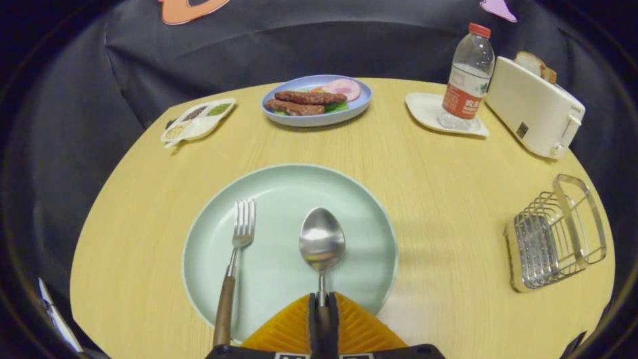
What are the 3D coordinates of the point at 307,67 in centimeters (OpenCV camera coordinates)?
(-3.8, -40.6, 60.1)

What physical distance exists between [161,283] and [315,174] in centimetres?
25.0

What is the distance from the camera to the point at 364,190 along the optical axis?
8.55 inches

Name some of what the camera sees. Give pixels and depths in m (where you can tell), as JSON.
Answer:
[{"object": "steel spoon", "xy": [322, 241], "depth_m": 0.178}, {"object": "wire cutlery holder", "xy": [553, 234]}, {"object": "pale green plate", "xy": [205, 251], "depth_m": 0.201}]

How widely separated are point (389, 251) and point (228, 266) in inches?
5.89

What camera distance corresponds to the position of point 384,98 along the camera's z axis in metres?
0.43

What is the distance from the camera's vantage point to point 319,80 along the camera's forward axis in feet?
1.52

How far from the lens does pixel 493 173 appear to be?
25.0cm

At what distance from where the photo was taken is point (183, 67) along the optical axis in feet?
1.81

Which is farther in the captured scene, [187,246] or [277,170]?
[277,170]

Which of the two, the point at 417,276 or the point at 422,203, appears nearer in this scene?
the point at 417,276

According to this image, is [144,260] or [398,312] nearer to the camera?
[398,312]

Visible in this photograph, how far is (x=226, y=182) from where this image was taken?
0.29m

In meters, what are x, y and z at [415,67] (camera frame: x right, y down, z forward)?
(0.292, -0.416, 0.546)

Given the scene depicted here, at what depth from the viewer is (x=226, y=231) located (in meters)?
0.22

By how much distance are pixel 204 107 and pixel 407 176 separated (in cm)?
49.5

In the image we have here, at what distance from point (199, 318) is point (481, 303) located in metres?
0.29

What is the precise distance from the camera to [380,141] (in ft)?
1.06
